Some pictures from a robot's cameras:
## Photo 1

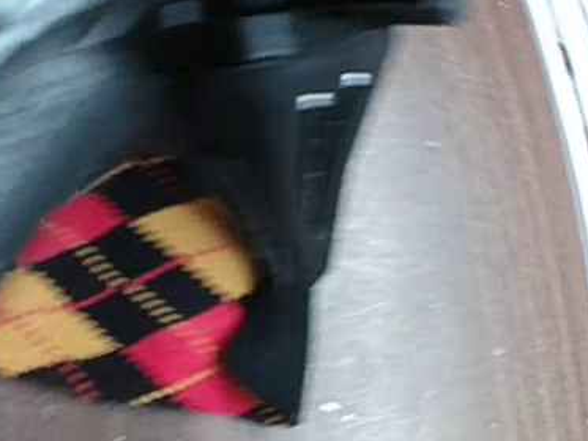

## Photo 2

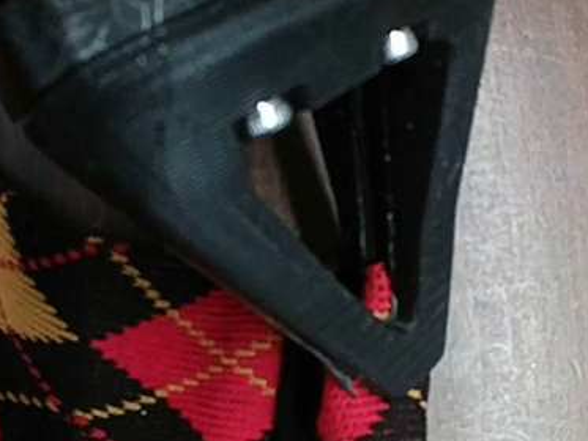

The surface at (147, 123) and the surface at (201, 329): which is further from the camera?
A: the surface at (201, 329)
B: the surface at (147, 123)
A
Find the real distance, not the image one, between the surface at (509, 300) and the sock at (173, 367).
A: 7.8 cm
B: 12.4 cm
A
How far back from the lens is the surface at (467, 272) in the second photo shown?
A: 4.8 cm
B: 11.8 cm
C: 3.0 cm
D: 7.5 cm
B
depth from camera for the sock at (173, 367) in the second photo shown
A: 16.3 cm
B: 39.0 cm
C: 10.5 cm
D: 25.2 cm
C
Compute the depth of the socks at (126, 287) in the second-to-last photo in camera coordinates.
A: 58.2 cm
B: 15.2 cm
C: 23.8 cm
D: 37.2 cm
B
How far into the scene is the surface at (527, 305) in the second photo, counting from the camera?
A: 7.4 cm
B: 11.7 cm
B
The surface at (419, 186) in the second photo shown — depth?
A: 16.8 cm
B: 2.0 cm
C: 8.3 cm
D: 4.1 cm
C
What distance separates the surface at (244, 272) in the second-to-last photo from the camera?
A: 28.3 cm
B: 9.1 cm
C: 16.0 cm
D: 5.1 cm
C
